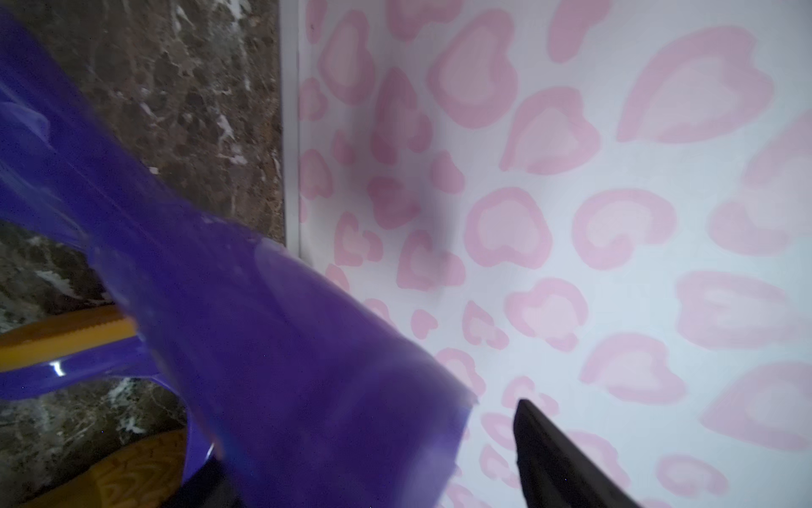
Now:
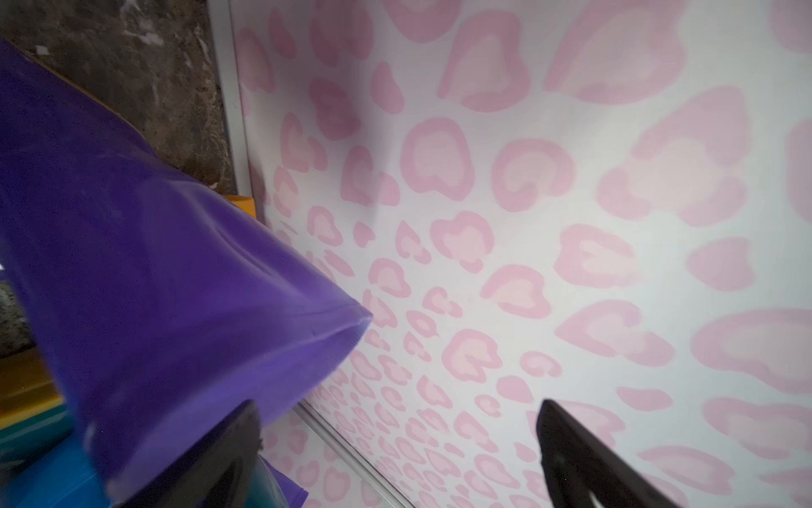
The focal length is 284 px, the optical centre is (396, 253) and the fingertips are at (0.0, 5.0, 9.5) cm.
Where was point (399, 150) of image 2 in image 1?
[462, 227]
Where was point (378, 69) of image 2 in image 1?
[437, 158]
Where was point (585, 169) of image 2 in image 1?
[687, 209]
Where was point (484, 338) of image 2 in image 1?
[595, 441]
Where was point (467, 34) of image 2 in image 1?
[526, 111]
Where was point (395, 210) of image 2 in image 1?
[461, 289]
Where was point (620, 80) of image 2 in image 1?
[703, 116]
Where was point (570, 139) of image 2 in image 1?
[659, 183]
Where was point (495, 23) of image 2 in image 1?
[553, 97]
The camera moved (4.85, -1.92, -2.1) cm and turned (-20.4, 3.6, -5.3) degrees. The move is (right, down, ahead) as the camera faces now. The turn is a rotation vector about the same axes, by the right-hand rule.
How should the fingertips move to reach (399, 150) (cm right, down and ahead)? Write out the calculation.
Match in image 1: (462, 227)
Lens distortion: small
Corrected for the turn = (462, 227) rotated by (20.4, -3.6, 5.3) degrees = (456, 124)
Disparity in x = 456 - 399 = 57 px
Pixels from centre = 456 - 396 = 60 px
Depth = (focal length * move right - pixels from centre * move ahead) / disparity = (284 * 4.85 - 60 * (-2.1)) / 57 = (1377.4 - (-126)) / 57 = 1503.4 / 57 = 26.4 cm
Right of the camera ≈ 0.2 cm
Down from the camera ≈ -9.0 cm
Offset = (right, down, depth) - fingertips = (0.2, -9.0, 26.4) - (0.0, 5.0, 9.5) = (0.2, -14.0, 16.9) cm
Would the fingertips close on that exact spot? no
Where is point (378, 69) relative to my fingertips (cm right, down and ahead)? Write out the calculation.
Match in image 1: (437, 158)
Lens distortion: small
Corrected for the turn = (437, 158) rotated by (20.4, -3.6, 5.3) degrees = (441, 30)
Disparity in x = 441 - 378 = 63 px
Pixels from centre = 441 - 396 = 45 px
Depth = (focal length * move right - pixels from centre * move ahead) / disparity = (284 * 4.85 - 45 * (-2.1)) / 63 = (1377.4 - (-94.5)) / 63 = 1471.9 / 63 = 23.4 cm
Right of the camera ≈ -1.5 cm
Down from the camera ≈ -14.3 cm
Offset = (right, down, depth) - fingertips = (-1.5, -14.3, 23.4) - (0.0, 5.0, 9.5) = (-1.5, -19.3, 13.9) cm
Would the fingertips close on that exact spot? no
